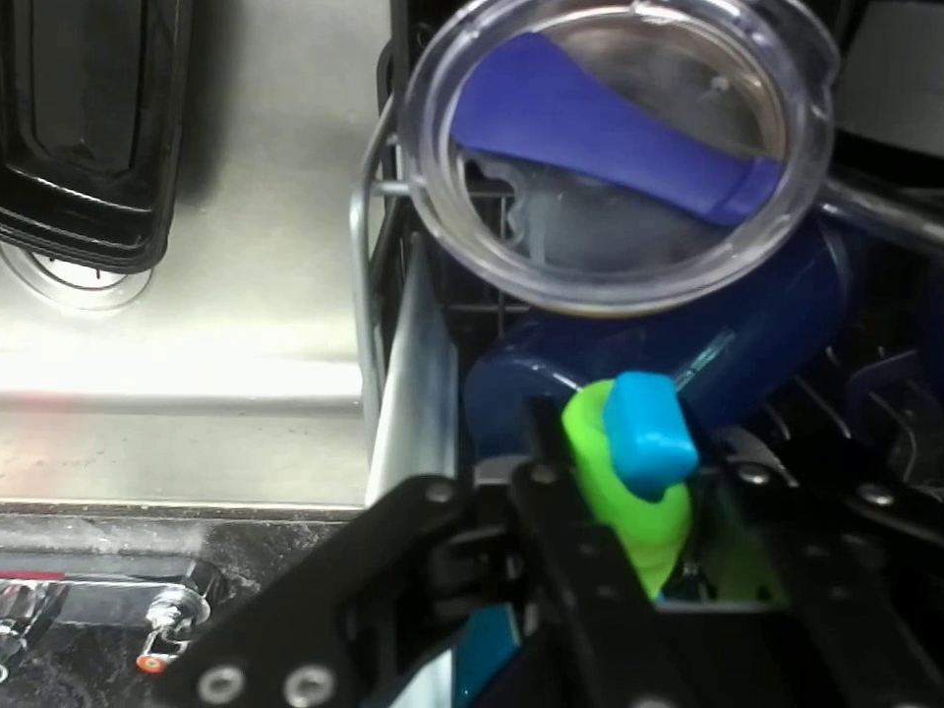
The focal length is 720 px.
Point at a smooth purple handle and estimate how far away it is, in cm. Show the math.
Position in the image: (541, 114)
Edge pixels: (467, 80), (780, 175)
Size in pixels = sqrt((780 - 467)**2 + (175 - 80)**2) = 327 px
Actual size ~ 7.1 cm
Depth = focal length * actual size / size in pixels = 720 * 7.1 / 327 = 15.6 cm
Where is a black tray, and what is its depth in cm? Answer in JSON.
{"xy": [46, 77], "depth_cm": 46.4}
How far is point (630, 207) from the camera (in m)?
0.152
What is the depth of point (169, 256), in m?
0.543
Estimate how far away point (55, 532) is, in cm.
49.8
